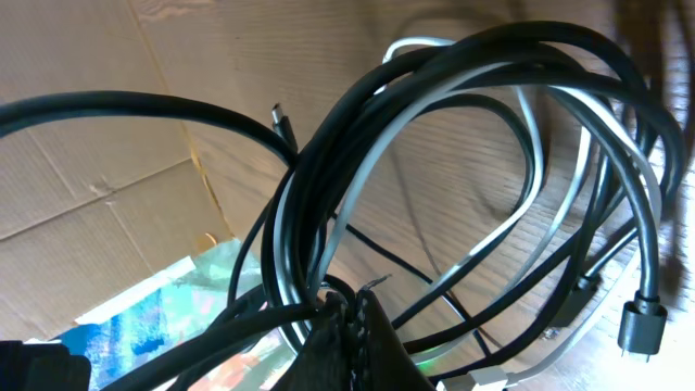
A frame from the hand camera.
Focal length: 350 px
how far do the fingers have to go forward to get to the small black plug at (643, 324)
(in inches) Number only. 1
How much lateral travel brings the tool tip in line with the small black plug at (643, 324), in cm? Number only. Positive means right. 11
